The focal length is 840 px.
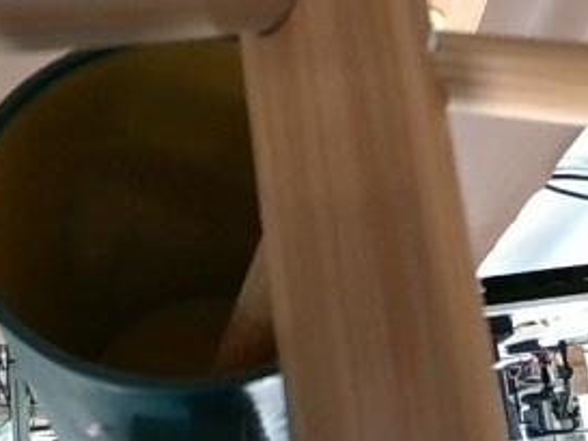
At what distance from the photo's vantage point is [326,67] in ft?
0.312

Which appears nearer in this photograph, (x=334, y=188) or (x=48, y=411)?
(x=334, y=188)

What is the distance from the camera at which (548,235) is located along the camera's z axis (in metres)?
1.382

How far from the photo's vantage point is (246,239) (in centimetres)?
20.3

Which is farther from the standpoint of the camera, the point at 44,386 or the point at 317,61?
the point at 44,386

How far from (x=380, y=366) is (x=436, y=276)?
0.011 meters

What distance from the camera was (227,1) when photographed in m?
0.092

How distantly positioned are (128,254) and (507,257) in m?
1.377

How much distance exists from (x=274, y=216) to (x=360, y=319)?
0.054 ft

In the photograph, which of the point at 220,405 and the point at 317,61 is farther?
the point at 220,405

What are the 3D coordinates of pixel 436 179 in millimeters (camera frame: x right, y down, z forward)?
(15, -4, 93)

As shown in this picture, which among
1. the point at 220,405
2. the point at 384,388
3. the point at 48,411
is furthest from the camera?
the point at 48,411

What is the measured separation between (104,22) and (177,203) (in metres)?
0.109

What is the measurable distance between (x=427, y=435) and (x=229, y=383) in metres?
0.038

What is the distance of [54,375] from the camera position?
4.62 inches

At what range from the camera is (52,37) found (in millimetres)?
78

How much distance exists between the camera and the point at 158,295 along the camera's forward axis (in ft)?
0.673

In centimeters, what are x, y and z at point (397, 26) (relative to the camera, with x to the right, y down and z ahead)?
(1.2, -2.2, 9.7)

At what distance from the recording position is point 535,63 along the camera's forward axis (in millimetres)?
99

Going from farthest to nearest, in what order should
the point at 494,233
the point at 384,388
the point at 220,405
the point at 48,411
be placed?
1. the point at 494,233
2. the point at 48,411
3. the point at 220,405
4. the point at 384,388

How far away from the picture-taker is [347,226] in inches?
3.54

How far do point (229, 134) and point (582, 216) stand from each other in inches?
46.51

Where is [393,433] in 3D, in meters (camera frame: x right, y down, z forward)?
(0.010, 0.021, 0.084)
